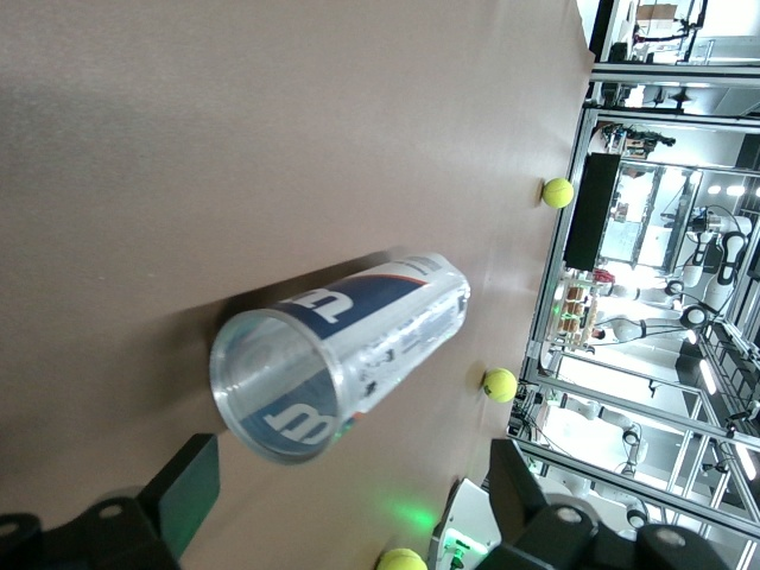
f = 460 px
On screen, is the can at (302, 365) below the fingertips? No.
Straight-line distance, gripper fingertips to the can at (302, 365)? The gap is 2.9 inches.
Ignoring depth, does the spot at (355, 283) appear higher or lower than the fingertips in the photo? In the photo, the spot at (355, 283) appears higher than the fingertips.
